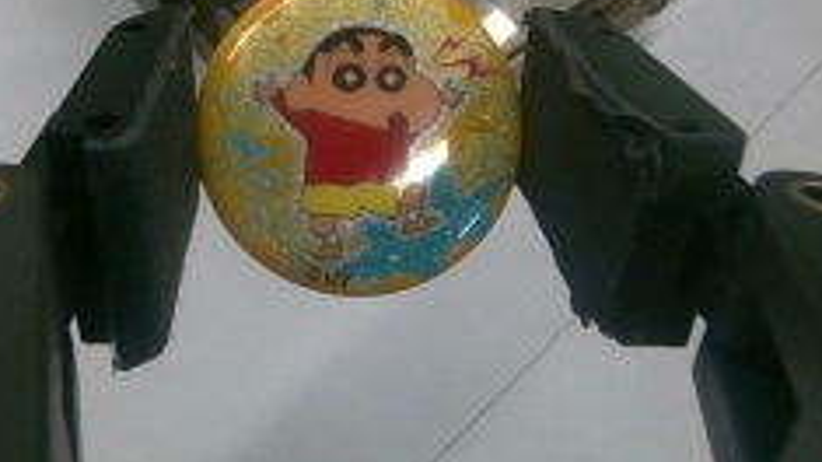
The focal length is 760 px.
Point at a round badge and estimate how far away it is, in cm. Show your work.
Location: (355, 96)
Edge pixels: (201, 131), (519, 131)
Size in the image = 519 − 201 = 318 px
Physical size ≈ 4.5 cm
Depth = focal length × physical size ÷ size in the image = 760 × 4.5 ÷ 318 = 10.8 cm
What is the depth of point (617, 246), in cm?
8.5
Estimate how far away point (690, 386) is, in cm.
19.8
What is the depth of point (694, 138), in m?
0.078
